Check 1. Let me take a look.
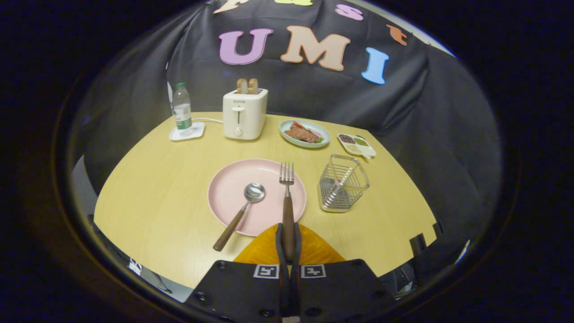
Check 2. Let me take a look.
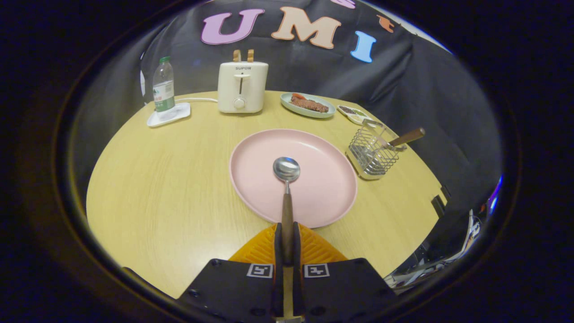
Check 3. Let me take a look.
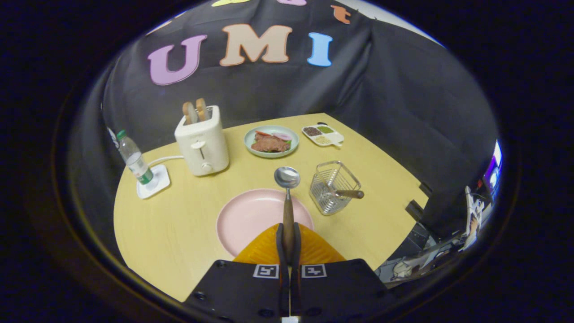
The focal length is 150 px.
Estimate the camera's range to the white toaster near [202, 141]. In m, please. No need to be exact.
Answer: 0.32
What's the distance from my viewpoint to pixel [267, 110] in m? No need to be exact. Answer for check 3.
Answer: 0.75
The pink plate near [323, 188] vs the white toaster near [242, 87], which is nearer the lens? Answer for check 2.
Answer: pink plate
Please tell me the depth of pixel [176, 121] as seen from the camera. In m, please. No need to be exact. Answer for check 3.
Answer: 0.54
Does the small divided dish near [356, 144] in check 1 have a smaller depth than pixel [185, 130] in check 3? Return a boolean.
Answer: false
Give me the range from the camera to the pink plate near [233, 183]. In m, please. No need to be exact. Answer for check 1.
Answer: 0.32
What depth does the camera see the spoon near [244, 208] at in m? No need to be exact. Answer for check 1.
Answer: 0.26
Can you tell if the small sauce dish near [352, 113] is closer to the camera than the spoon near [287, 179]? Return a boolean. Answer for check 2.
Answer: false
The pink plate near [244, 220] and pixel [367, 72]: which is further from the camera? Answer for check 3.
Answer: pixel [367, 72]
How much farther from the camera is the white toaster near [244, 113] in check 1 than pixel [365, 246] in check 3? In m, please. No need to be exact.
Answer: 0.13
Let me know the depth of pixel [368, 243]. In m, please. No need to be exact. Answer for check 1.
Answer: 0.25
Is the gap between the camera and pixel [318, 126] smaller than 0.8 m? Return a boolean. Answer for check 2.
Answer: true
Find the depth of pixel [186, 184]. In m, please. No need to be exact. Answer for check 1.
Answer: 0.30
